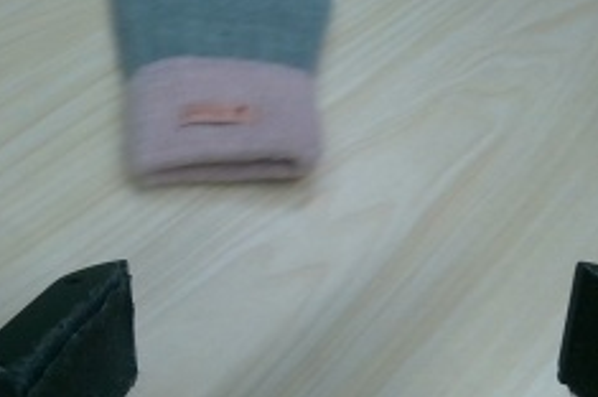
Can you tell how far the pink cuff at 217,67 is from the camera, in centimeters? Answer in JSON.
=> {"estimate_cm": 23.7}
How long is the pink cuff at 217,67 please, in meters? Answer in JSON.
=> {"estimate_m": 0.078}
